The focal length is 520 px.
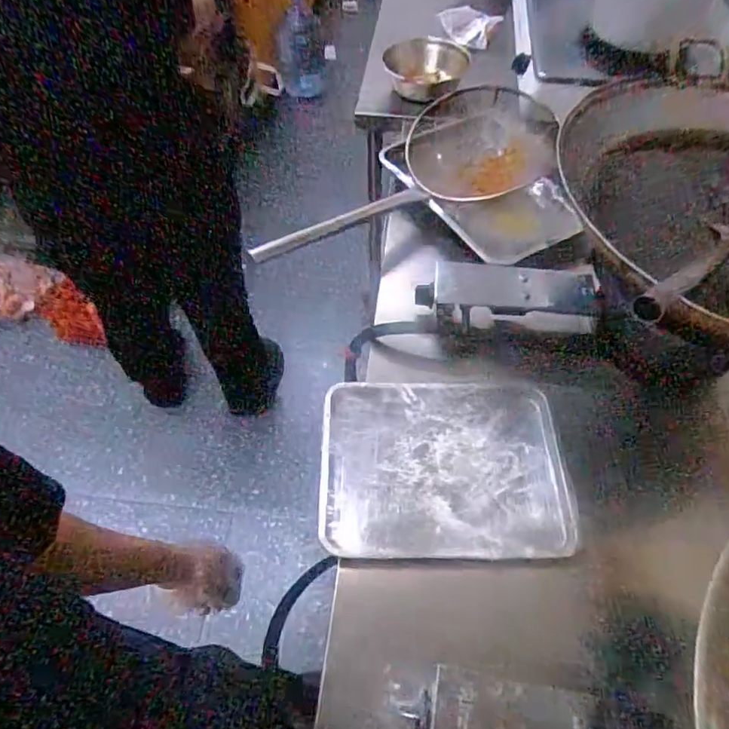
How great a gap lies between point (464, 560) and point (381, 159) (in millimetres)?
759

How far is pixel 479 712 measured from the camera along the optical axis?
1.591ft

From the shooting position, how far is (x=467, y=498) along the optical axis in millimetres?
659

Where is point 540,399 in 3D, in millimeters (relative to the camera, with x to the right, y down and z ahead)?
(250, 51, 741)

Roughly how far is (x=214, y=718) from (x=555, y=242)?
0.819 metres

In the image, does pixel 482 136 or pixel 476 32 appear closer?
pixel 482 136

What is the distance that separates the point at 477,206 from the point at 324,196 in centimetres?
35.6

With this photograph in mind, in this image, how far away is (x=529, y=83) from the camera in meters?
1.158

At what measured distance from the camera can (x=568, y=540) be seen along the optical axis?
635 millimetres

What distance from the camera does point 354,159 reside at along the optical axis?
1.132 meters

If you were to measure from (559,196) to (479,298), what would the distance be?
388 mm

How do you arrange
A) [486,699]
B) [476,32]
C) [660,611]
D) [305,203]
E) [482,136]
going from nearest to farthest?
[486,699] < [660,611] < [482,136] < [305,203] < [476,32]

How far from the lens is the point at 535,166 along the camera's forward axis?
1.041 m

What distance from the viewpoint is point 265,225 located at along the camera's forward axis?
1.323 meters

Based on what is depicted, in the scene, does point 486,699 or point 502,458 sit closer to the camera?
point 486,699

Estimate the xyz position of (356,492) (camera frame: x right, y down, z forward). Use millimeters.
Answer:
(-10, 162, 661)

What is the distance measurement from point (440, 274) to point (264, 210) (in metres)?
0.628

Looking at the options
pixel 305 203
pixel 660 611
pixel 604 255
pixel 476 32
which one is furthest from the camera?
pixel 476 32

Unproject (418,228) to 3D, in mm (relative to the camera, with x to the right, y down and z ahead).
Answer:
(98, -248, 954)

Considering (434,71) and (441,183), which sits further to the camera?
(434,71)

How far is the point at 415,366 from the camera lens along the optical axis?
81.2 centimetres

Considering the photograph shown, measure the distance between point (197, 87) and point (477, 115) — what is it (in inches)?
24.59

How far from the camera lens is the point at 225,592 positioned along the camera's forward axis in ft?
2.335
